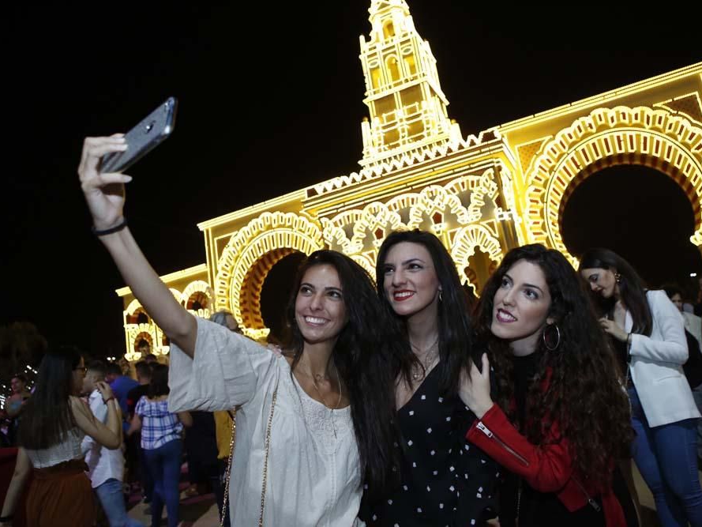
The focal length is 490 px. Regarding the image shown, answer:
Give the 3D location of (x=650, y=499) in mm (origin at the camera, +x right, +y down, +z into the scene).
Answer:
(2872, 2264, 4614)

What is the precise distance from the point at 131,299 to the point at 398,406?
21.1 meters

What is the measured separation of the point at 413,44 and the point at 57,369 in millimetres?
18026

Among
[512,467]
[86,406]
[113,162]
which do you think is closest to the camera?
[113,162]

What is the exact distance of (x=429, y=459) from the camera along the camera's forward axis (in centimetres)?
207

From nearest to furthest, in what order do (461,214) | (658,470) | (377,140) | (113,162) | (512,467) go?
(113,162), (512,467), (658,470), (461,214), (377,140)

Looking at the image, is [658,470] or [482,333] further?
[658,470]

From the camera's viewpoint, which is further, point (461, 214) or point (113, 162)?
point (461, 214)

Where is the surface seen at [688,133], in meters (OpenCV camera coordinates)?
(7.87, -3.04, 11.19)

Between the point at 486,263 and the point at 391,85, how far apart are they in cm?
764

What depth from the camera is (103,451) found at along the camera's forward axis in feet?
14.6

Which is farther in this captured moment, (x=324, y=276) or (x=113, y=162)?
(x=324, y=276)

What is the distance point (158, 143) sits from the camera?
128cm

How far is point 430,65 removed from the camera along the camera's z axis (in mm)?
19053

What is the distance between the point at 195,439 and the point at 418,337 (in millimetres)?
3995

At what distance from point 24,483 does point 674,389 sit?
4518mm

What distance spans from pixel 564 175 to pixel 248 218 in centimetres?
1053

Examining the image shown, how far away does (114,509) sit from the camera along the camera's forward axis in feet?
14.1

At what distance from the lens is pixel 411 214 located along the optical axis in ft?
45.0

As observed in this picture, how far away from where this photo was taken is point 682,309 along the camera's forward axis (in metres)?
6.52

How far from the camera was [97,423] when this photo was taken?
3.90m

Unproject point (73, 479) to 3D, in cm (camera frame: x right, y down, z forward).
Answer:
(-203, 158, 365)

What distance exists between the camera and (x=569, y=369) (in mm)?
2078
